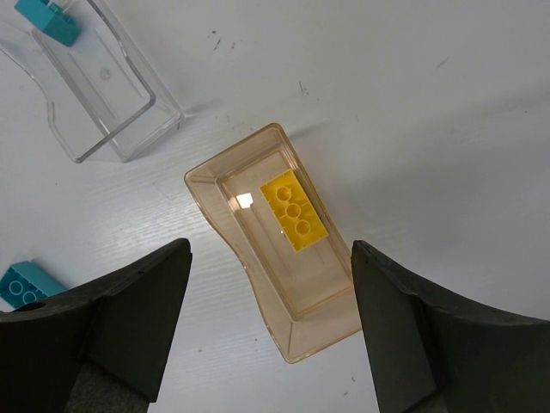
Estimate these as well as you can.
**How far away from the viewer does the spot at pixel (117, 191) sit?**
31.5 cm

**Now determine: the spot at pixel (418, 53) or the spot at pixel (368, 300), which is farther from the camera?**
the spot at pixel (418, 53)

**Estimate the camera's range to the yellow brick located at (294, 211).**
27.9 cm

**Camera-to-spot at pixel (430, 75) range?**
28.9 cm

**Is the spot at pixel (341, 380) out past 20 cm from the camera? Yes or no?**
yes

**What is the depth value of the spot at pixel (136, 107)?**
30.9 cm

